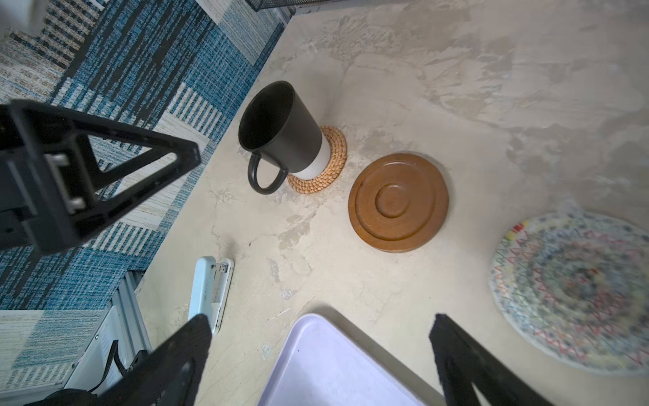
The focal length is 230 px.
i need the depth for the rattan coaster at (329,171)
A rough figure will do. 0.33 meters
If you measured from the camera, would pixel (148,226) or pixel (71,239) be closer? pixel (71,239)
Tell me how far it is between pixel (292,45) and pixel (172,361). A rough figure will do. 0.56 meters
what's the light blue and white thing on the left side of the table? It looks like a small stapler.
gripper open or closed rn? open, jaws apart
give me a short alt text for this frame Wrist-cam view of a mug, coasters and tray on a table
